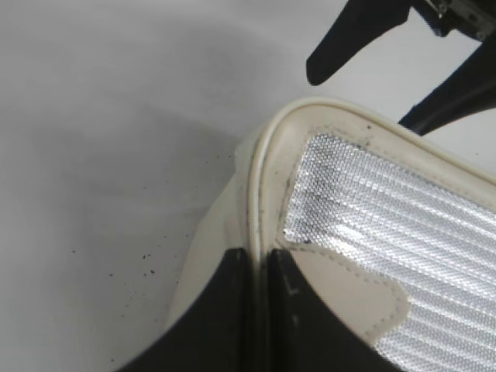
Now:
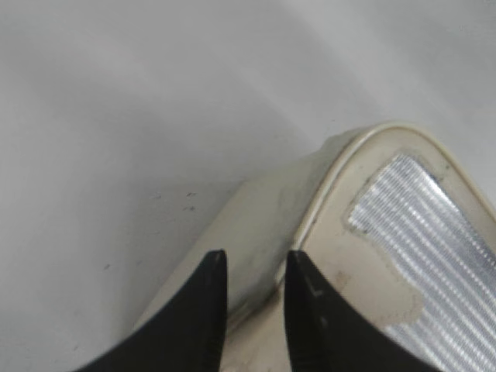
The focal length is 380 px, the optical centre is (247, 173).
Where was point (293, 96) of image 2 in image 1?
[235, 98]
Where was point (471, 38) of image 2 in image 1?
out of view
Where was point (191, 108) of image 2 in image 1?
[130, 146]
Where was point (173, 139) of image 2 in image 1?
[121, 184]
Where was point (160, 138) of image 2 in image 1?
[105, 188]
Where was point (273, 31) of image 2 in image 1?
[192, 39]
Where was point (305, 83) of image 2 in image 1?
[244, 80]
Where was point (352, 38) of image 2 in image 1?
[276, 20]
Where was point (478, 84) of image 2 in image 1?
[419, 25]
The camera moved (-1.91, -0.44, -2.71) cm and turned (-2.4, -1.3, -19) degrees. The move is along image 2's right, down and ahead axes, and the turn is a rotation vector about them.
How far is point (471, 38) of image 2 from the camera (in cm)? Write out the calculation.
Same point in image 1: out of view, so can't triangulate
Estimated depth ≈ 38.8 cm
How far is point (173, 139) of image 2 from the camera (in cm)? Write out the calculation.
Same point in image 1: (121, 184)
Lens distortion: small
With the camera's turn undone = (121, 184) rotated by (2.4, 1.3, 19) degrees = (136, 128)
Shift in x = 136 − 173 = -37 px
Pixels from centre = 136 − 247 = -111 px
Depth = (focal length × move right − pixels from centre × move ahead) / shift = (380 × (-1.91) − (-111) × (-2.71)) / (-37) = (-725.8 − 300.81) / (-37) = -1026.61 / (-37) = 27.7 cm
